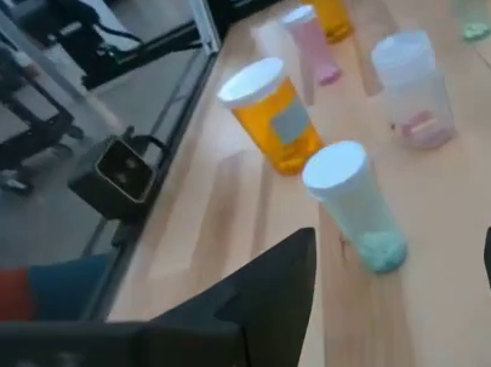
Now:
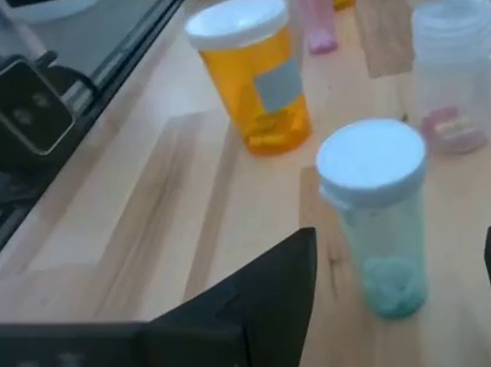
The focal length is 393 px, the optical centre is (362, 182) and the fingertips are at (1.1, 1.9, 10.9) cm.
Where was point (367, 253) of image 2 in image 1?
[358, 231]
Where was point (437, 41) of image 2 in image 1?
[392, 70]
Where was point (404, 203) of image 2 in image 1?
[359, 191]
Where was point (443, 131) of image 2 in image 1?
[417, 133]
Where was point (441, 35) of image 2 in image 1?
[395, 65]
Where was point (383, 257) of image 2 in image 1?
[371, 232]
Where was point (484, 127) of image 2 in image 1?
[449, 124]
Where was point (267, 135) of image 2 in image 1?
[290, 159]
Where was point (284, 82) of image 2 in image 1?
[294, 119]
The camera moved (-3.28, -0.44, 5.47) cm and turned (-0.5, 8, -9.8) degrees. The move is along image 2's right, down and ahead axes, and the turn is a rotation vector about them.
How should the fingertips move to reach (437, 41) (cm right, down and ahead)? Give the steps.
In image 1: (392, 70)
Lens distortion: small
Corrected for the turn = (392, 70) rotated by (0.5, -8, 9.8) degrees = (356, 69)
Disparity in x = 356 - 437 = -81 px
Pixels from centre = 356 - 362 = -6 px
Depth = (focal length × move right - pixels from centre × move ahead) / disparity = (393 × (-3.28) - (-6) × 5.47) / (-81) = (-1289.04 - (-32.82)) / (-81) = -1256.22 / (-81) = 15.5 cm
Right of the camera = (x - centre x) × depth / focal length = (437 - 362) × 15.5 / 393 = 3.0 cm
Down from the camera = (y - centre y) × depth / focal length = (41 - 182) × 15.5 / 393 = -5.6 cm
Offset = (right, down, depth) - fingertips = (3.0, -5.6, 15.5) - (1.1, 1.9, 10.9) = (1.9, -7.5, 4.6) cm
Would closing now pinch that exact spot? no
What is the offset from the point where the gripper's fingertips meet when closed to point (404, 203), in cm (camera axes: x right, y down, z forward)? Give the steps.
In image 1: (359, 191)
Lens distortion: small
Corrected for the turn = (359, 191) rotated by (0.5, -8, 9.8) degrees = (303, 182)
Disparity in x = 303 - 404 = -101 px
Pixels from centre = 303 - 362 = -59 px
Depth = (focal length × move right - pixels from centre × move ahead) / disparity = (393 × (-3.28) - (-59) × 5.47) / (-101) = (-1289.04 - (-322.73)) / (-101) = -966.31 / (-101) = 9.6 cm
Right of the camera = (x - centre x) × depth / focal length = (404 - 362) × 9.6 / 393 = 1.0 cm
Down from the camera = (y - centre y) × depth / focal length = (203 - 182) × 9.6 / 393 = 0.5 cm
Offset = (right, down, depth) - fingertips = (1.0, 0.5, 9.6) - (1.1, 1.9, 10.9) = (-0.1, -1.4, -1.3) cm
Would closing now pinch that exact spot? maybe
